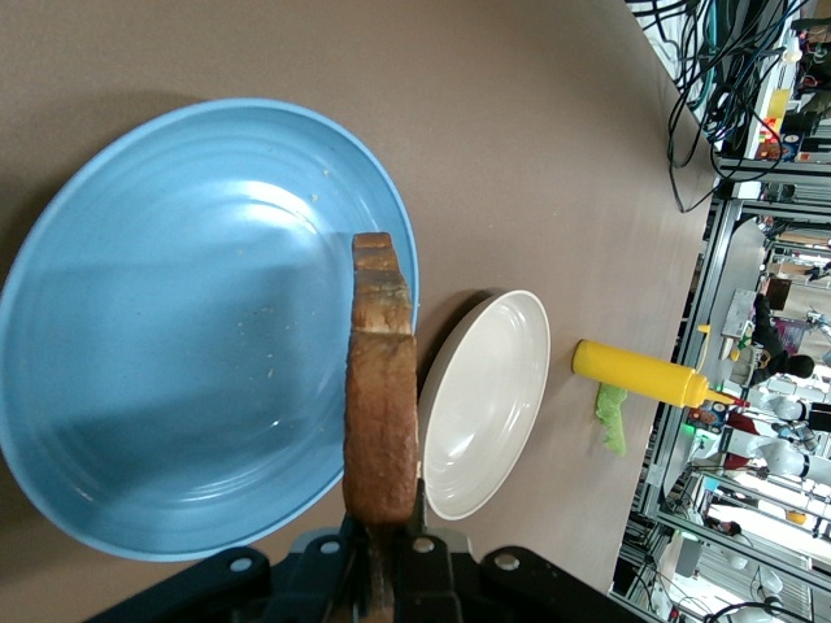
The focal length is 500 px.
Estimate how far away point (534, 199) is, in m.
0.46
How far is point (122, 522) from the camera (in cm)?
19.7
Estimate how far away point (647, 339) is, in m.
1.02
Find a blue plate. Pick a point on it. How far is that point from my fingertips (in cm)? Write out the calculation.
Where the fingertips would meet: pixel (388, 507), depth ≈ 16.4 cm
Blue plate: pixel (168, 338), depth ≈ 20.7 cm
Ahead = object depth − fingertip depth = 20.7 − 16.4 = 4.3 cm
Right of the fingertips ≈ -9.4 cm
Down from the fingertips ≈ -5.4 cm
Distance = √(ahead² + right² + down²) = √(4.3² + (-9.4)² + (-5.4)²) = 11.7 cm
